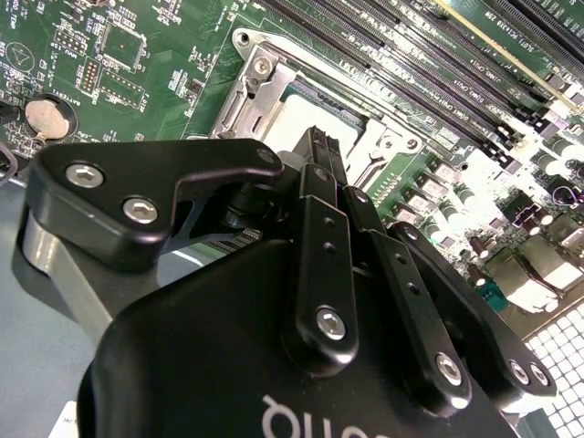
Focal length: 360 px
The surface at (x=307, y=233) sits 9.1 centimetres from the camera.
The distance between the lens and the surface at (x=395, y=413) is 6.7 centimetres.
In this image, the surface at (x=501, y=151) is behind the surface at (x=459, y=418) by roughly 9.8 centimetres.
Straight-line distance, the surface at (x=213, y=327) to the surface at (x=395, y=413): 3.7 centimetres.
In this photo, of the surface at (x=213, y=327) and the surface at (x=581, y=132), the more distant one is the surface at (x=581, y=132).
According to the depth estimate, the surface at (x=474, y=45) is 15.6 centimetres from the camera.
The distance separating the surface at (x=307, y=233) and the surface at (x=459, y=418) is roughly 5.1 centimetres.
